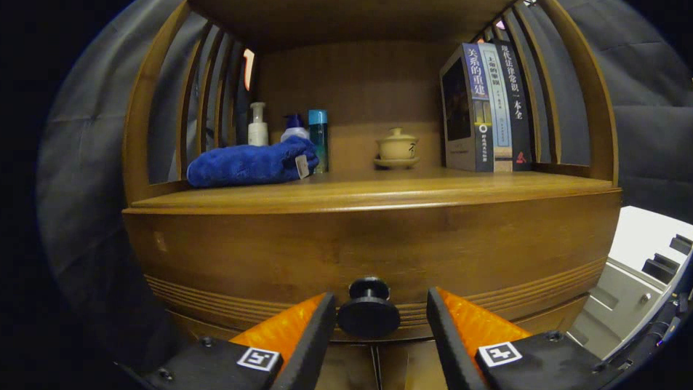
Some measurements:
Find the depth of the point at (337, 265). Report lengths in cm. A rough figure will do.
17 cm.
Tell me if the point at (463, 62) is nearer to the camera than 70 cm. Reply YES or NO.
YES.
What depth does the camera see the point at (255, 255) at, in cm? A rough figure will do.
18 cm.
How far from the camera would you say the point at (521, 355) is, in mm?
45 mm.
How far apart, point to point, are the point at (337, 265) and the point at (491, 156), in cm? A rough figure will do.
29 cm.
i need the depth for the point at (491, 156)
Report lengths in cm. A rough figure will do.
30 cm.
